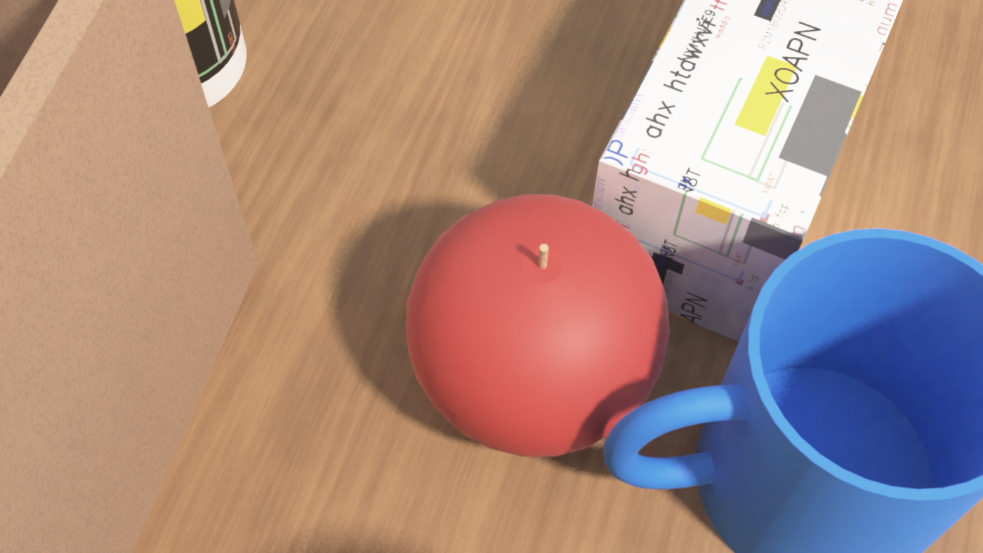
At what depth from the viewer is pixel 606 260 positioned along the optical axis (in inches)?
14.40

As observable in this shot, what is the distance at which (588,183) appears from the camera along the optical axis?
46.8cm

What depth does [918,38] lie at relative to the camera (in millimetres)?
503

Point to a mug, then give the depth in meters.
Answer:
(849, 391), 0.422 meters

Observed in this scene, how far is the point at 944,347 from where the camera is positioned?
377 mm

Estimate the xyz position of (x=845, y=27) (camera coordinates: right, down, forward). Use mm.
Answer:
(117, -83, 408)

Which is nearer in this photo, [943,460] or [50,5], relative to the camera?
[50,5]

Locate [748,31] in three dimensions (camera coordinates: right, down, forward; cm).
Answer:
(8.5, -8.1, 40.6)

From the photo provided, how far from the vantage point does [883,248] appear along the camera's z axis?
0.354 meters

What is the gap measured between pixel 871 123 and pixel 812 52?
9.2 cm

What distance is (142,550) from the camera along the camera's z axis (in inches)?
15.64

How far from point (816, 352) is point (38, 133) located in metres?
0.260

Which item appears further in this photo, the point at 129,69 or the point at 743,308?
the point at 743,308

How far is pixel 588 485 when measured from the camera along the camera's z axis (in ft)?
1.343

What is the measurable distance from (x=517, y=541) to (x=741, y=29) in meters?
0.184

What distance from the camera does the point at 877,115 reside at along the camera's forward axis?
484 mm

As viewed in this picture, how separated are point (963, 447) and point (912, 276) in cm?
6.0

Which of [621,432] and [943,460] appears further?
[943,460]
